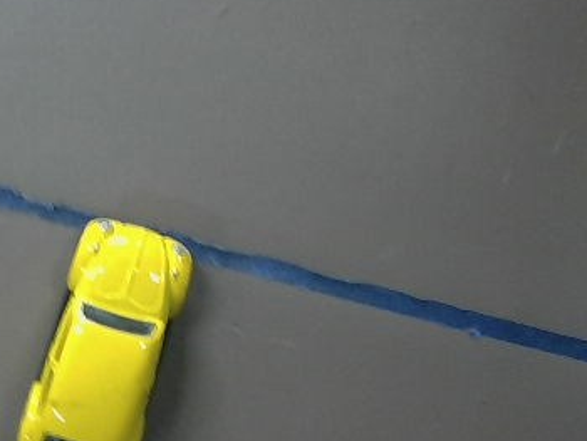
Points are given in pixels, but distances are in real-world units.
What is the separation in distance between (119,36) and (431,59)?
14.8 cm

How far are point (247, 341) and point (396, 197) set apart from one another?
0.312 ft

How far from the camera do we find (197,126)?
1.133 feet

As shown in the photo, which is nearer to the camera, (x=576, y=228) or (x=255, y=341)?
(x=255, y=341)

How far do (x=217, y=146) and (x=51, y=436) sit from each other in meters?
0.137

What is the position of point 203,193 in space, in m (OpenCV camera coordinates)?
(-0.040, -0.012, 0.344)

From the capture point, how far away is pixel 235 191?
0.348 metres

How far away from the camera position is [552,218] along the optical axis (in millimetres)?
383

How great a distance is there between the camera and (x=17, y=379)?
322 mm

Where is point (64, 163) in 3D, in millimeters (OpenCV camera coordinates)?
(-99, -24, 331)

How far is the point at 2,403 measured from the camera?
12.59 inches

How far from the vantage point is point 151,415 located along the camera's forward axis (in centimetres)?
33.4

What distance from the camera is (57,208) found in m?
0.329

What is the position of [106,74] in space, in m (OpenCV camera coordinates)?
(-0.083, -0.064, 0.337)

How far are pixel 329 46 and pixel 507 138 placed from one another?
0.318 ft

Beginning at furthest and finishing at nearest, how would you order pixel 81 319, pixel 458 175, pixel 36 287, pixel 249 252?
pixel 458 175
pixel 249 252
pixel 36 287
pixel 81 319

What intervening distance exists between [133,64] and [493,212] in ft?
0.595

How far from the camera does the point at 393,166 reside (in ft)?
1.200

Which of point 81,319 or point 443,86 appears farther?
point 443,86

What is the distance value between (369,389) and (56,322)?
0.459 ft

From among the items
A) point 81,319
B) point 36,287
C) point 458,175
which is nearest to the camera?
point 81,319

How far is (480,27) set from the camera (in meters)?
0.381

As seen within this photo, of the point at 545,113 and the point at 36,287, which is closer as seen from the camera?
the point at 36,287
